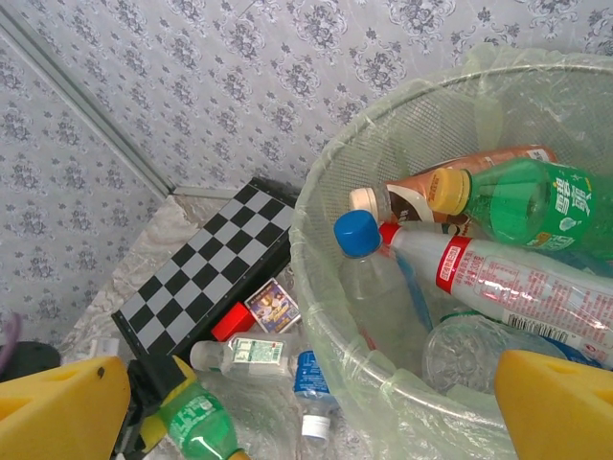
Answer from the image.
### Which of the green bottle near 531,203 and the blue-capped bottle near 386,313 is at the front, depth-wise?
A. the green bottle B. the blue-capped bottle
A

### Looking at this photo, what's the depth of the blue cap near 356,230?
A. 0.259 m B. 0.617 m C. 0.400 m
A

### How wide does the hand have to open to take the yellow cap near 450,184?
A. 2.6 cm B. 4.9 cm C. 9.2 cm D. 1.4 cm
A

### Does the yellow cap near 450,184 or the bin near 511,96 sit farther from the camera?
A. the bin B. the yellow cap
A

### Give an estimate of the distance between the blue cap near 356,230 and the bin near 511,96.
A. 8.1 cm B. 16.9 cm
B

